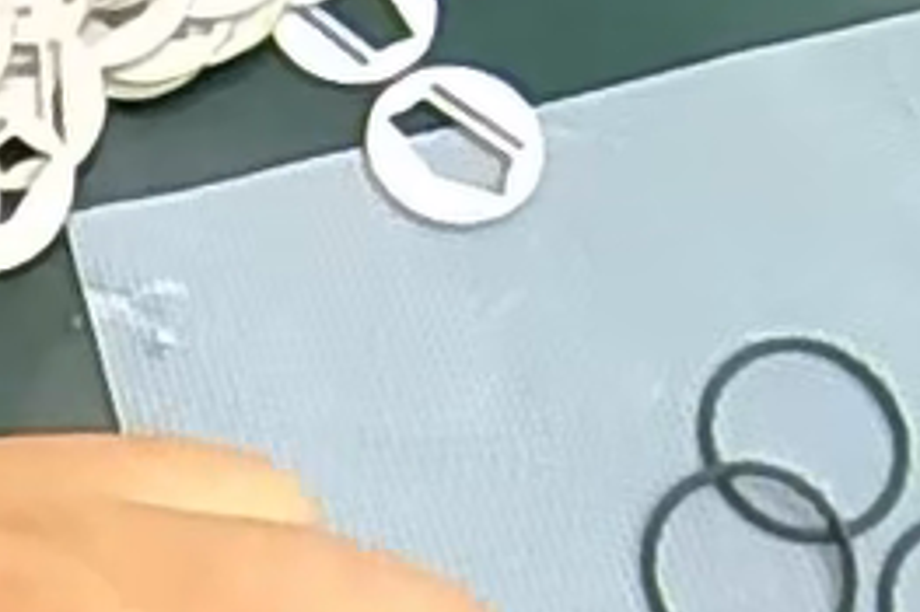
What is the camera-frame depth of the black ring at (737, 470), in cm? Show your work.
Opposite edges: (695, 439), (910, 439)
Actual size parallel to the image plane ≈ 2.1 cm
Apparent size = 910 − 695 = 215 px
Focal length ≈ 2190 px
Distance from the camera = focal length × actual size ÷ apparent size = 2190 × 2.1 ÷ 215 = 21.4 cm
